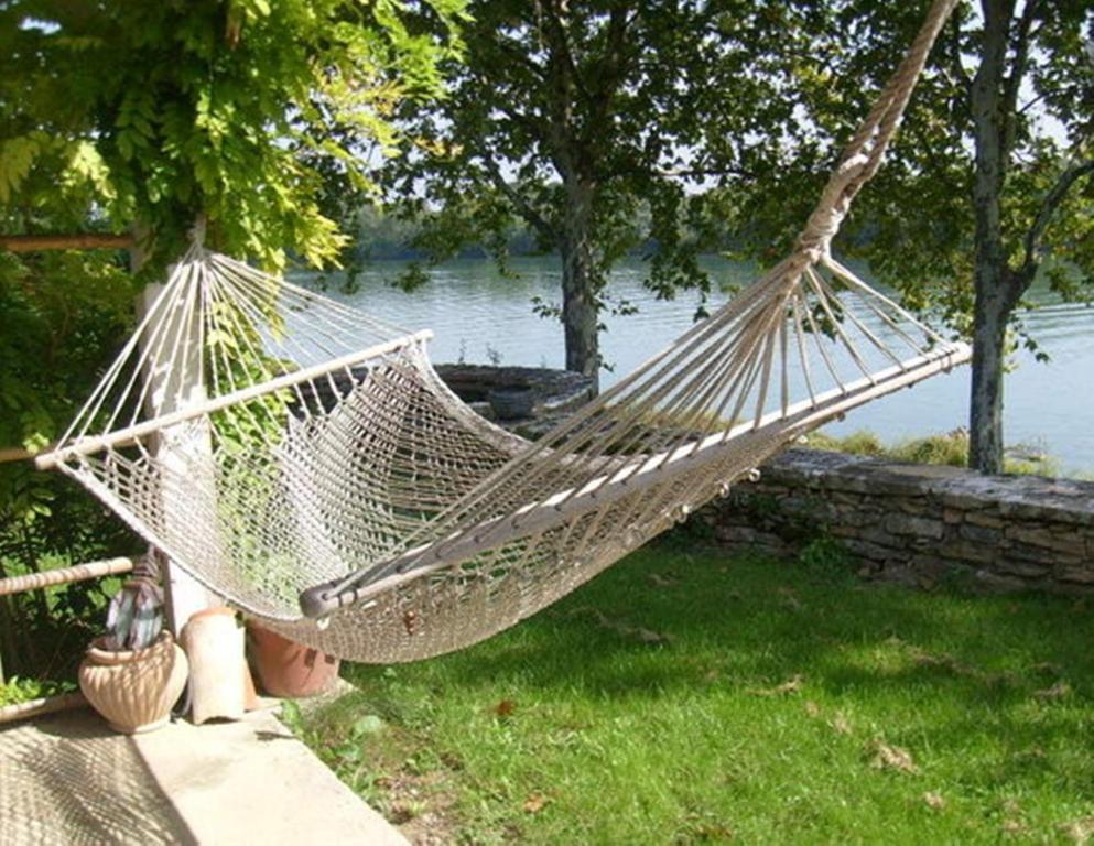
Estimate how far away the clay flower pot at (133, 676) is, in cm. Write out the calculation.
Opposite edges: (78, 682), (187, 682)
True size: about 24.4 cm
Size in pixels = 187 - 78 = 109 px
Focal length: about 1130 px
Depth = focal length * true size / size in pixels = 1130 * 24.4 / 109 = 253.0 cm
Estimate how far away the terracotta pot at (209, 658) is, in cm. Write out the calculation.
Opposite edges: (208, 607), (220, 721)
True size: about 26.7 cm
Size in pixels = sqrt((220 - 208)^2 + (721 - 607)^2) = 115 px
Depth = focal length * true size / size in pixels = 1130 * 26.7 / 115 = 262.4 cm
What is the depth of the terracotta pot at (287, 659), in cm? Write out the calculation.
Opposite edges: (246, 630), (338, 675)
True size: about 25.5 cm
Size in pixels = sqrt((338 - 246)^2 + (675 - 630)^2) = 102 px
Depth = focal length * true size / size in pixels = 1130 * 25.5 / 102 = 282.5 cm
